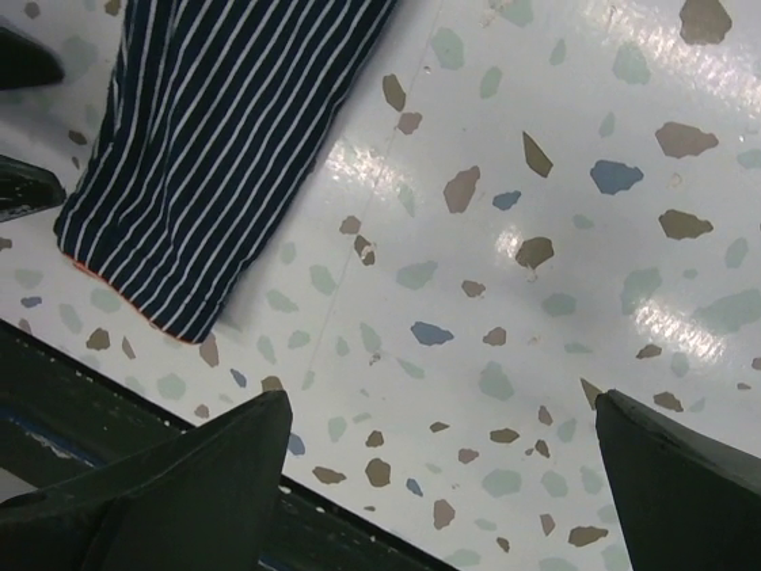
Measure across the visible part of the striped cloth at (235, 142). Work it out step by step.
Real size ≈ 8.9 cm
Edge pixels: (111, 78), (303, 177)
Size in the image = √((303 - 111)² + (177 - 78)²) = 216 px
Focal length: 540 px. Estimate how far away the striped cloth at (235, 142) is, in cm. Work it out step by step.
Depth = focal length · real size / size in the image = 540 · 8.9 / 216 = 22.2 cm
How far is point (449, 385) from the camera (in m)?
0.256
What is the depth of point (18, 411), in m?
0.338
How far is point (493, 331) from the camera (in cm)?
23.9
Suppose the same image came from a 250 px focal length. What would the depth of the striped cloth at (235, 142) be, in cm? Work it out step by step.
Depth = focal length · real size / size in the image = 250 · 8.9 / 216 = 10.3 cm
